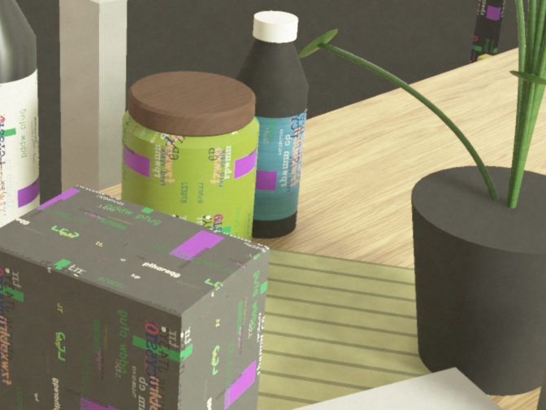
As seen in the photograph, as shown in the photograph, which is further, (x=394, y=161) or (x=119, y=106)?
(x=119, y=106)

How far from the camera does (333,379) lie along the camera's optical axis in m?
0.663

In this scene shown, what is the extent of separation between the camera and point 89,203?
1.607ft

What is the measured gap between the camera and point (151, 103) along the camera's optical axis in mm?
674

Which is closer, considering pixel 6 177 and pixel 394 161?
pixel 6 177

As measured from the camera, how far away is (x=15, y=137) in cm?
74.0

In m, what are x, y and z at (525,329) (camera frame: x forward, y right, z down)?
(0.632, 0.140, 0.069)

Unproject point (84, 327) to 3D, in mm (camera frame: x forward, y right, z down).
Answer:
(440, -74, 48)

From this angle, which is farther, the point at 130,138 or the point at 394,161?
the point at 394,161

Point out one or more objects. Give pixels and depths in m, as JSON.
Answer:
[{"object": "bottle", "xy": [276, 121], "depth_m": 0.779}]

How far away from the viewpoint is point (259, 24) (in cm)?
76.5

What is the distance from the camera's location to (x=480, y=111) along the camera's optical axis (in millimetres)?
1087

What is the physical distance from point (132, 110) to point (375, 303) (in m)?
0.206

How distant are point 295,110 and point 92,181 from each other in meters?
1.264

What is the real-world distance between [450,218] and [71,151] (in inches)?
57.59

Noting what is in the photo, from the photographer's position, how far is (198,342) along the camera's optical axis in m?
0.431

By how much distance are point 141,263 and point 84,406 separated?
0.064m

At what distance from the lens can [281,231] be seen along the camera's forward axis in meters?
0.820
